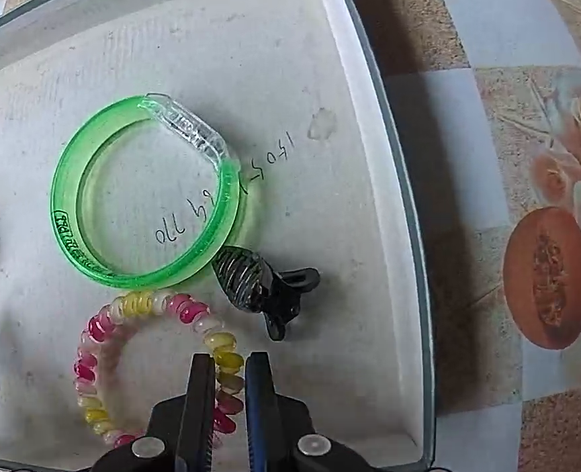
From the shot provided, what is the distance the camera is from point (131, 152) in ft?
0.527

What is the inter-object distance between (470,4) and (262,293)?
161mm

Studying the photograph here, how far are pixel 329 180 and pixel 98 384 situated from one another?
0.119 m

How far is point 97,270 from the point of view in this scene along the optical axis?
145 millimetres

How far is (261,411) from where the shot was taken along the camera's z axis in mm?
87

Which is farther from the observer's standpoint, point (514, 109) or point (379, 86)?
point (514, 109)

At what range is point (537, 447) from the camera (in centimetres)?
12.7

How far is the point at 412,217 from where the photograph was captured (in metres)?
0.115

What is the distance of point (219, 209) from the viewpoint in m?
0.141

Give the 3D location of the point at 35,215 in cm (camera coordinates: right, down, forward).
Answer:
(-11.4, -1.1, 16.1)

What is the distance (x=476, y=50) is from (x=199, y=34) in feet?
0.403

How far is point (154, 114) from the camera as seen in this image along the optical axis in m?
0.154

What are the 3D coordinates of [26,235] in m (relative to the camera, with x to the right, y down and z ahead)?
(-0.119, -0.002, 0.160)

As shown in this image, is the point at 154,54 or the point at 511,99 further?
the point at 154,54

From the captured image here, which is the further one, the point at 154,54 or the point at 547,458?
the point at 154,54

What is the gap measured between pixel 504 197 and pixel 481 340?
0.055m

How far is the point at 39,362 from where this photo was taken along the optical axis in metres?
0.149
